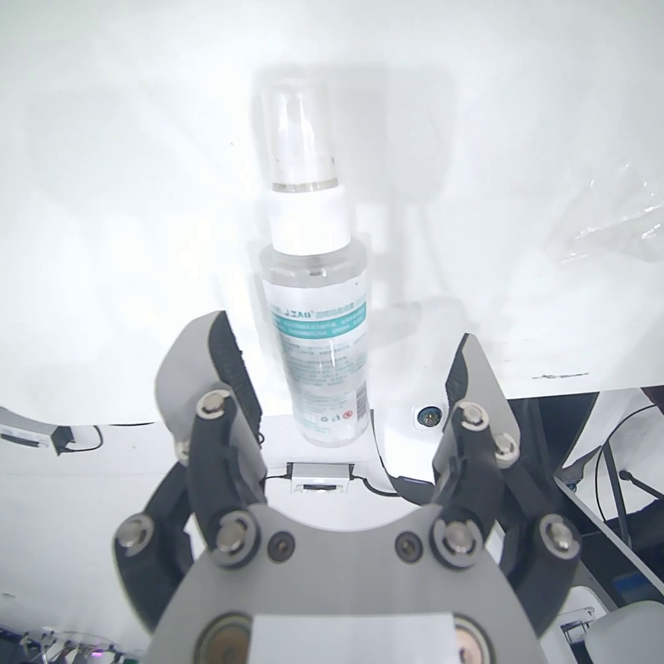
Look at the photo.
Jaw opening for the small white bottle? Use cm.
Just about 3.7 centimeters.
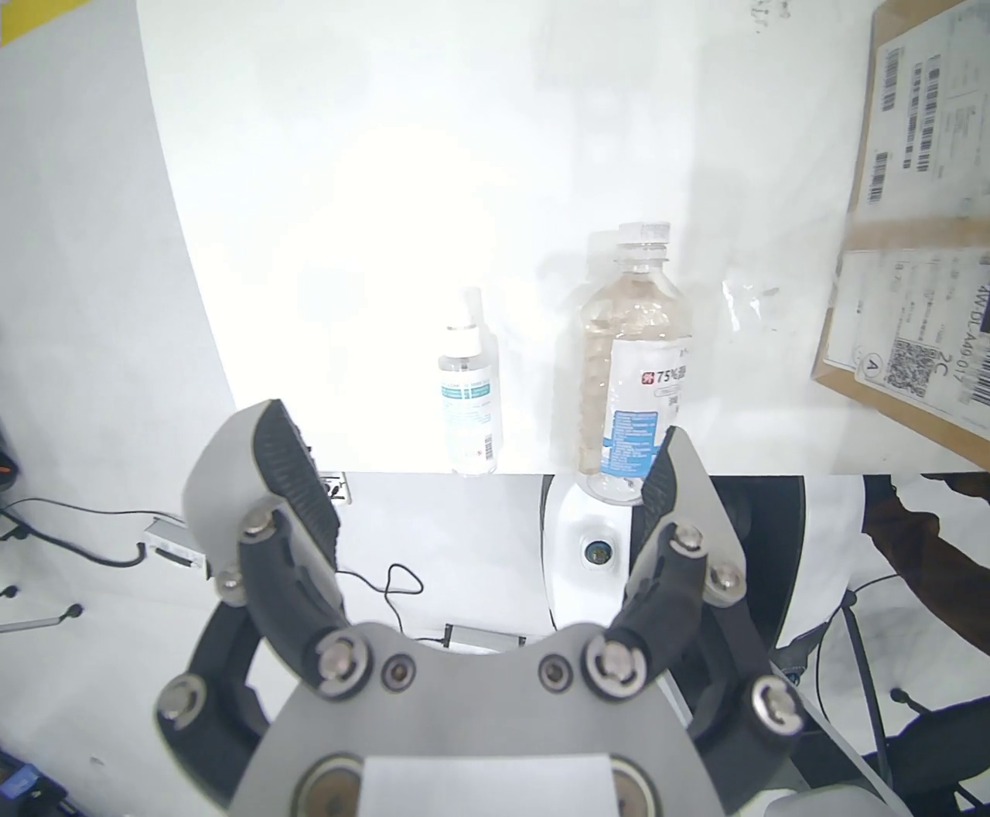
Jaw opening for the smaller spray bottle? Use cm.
Just about 3.6 centimeters.
